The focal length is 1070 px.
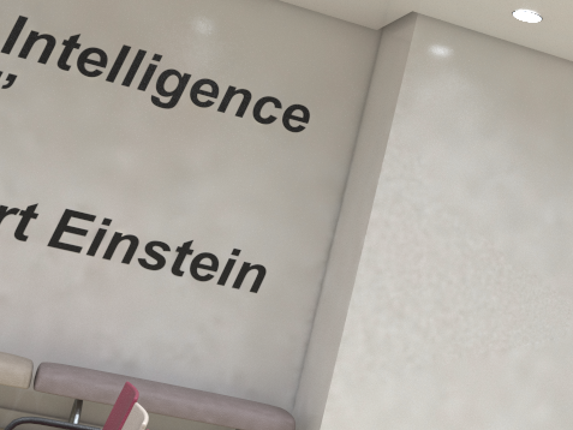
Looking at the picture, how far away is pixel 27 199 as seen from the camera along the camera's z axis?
776 centimetres

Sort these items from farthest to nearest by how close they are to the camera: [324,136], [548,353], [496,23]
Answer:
1. [324,136]
2. [548,353]
3. [496,23]

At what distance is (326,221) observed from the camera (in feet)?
27.0

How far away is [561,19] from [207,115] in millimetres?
2745

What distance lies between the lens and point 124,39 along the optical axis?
789 cm

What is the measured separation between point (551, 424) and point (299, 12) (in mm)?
3626

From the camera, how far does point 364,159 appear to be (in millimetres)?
7909

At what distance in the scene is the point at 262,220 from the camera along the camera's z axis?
26.6 feet

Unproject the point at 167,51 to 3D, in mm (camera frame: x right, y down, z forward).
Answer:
(-875, -1214, 7955)

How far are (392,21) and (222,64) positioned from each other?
1.31 meters

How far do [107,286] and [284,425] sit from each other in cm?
164

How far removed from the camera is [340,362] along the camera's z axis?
7.37 m

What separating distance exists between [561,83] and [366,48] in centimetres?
154

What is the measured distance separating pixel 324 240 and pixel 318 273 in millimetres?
254

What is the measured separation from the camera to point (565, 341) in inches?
304

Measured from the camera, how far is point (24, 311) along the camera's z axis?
25.5 ft

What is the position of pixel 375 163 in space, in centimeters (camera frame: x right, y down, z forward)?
(64, -37, 760)

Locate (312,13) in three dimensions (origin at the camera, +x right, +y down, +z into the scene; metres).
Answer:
(0.21, -1.55, 8.18)

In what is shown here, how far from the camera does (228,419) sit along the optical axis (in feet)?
24.6

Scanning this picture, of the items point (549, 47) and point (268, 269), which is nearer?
point (549, 47)

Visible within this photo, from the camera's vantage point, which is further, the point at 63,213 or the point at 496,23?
the point at 63,213

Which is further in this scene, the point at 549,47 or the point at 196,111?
the point at 196,111

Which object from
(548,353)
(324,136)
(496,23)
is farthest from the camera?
(324,136)
